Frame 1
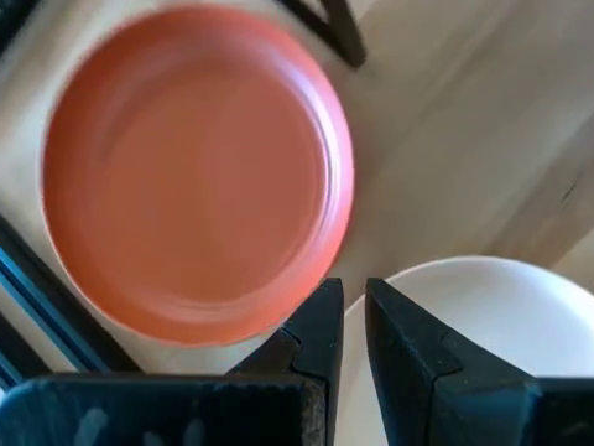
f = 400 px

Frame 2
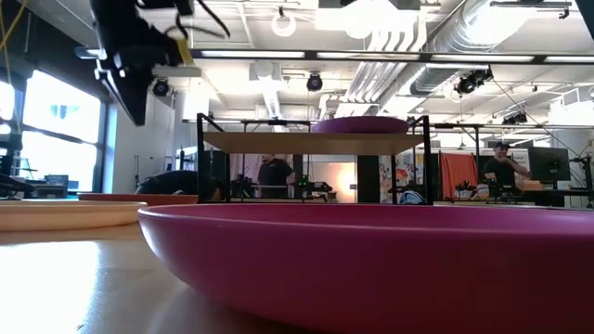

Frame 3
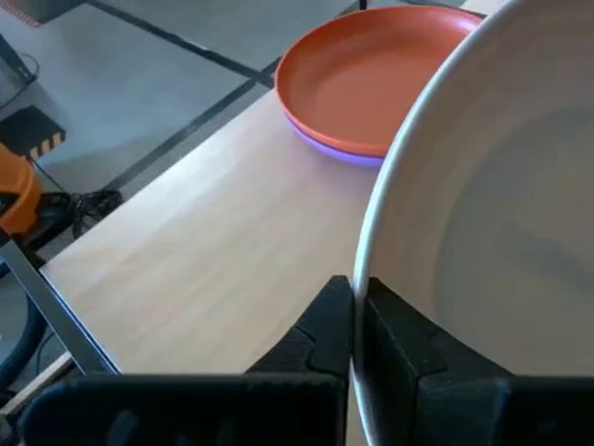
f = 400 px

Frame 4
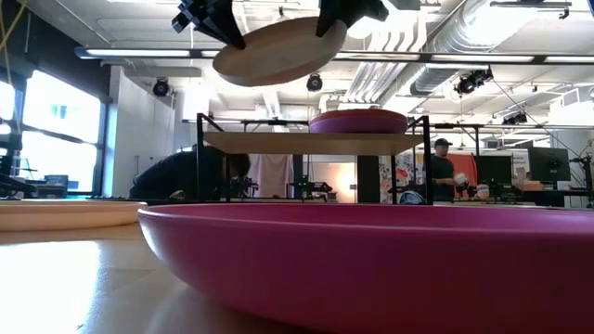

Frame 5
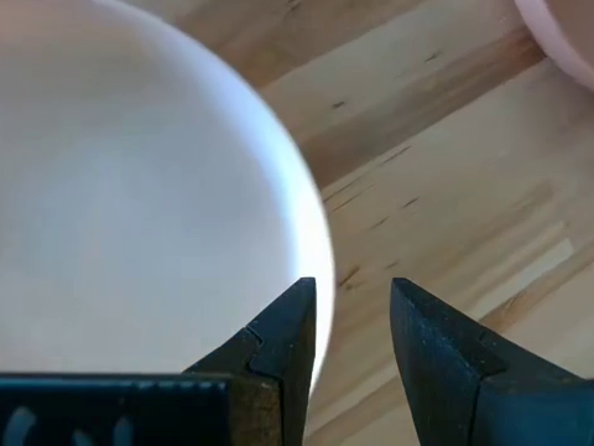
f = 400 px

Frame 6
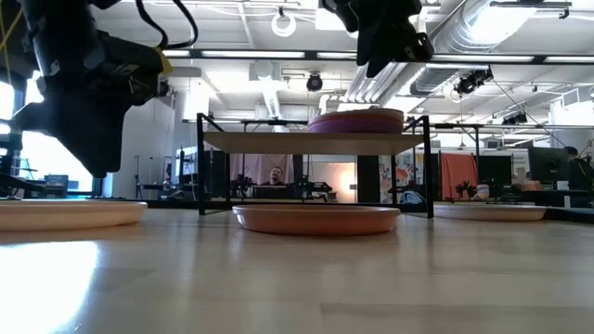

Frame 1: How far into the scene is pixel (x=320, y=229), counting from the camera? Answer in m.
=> ~0.238 meters
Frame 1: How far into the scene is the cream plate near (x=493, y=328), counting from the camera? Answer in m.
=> ~0.222 meters
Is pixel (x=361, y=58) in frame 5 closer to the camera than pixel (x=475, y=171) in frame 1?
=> yes
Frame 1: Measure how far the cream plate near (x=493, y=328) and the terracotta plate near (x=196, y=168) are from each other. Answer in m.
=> ~0.206 meters
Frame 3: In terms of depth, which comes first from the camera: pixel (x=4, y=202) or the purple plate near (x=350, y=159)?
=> the purple plate near (x=350, y=159)
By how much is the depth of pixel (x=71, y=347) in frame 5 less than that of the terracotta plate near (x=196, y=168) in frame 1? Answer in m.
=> 0.117 meters
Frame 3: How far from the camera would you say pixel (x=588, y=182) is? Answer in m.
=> ~0.128 meters
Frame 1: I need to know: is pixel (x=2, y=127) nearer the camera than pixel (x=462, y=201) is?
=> no
